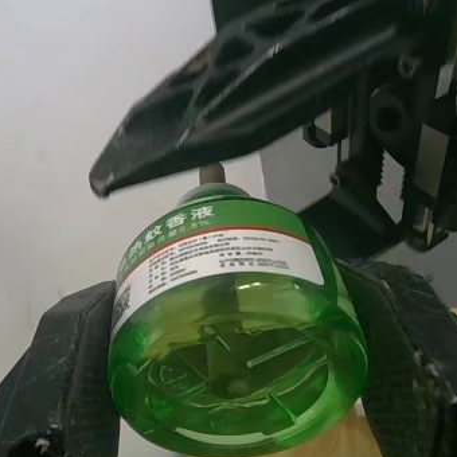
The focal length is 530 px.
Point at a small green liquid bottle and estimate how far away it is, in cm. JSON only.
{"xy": [229, 344], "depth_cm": 8.0}
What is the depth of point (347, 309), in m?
0.080
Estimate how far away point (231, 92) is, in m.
0.087
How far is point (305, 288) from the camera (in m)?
0.078
